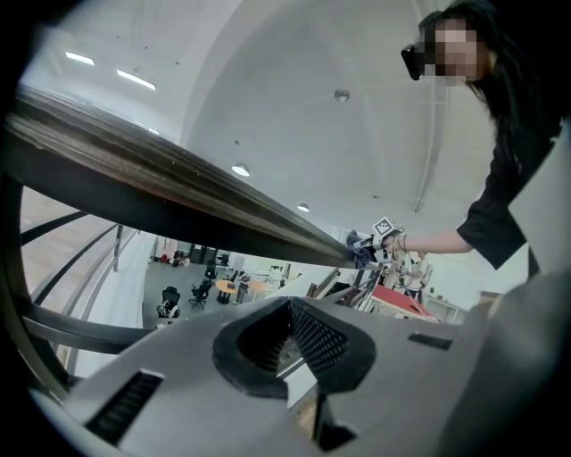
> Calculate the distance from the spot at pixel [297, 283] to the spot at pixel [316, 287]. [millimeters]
1069mm
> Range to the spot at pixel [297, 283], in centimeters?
371.1cm
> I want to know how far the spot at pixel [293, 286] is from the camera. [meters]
3.596m
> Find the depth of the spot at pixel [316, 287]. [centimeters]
437.5cm
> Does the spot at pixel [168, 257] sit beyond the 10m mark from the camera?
No
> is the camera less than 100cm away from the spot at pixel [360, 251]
Yes
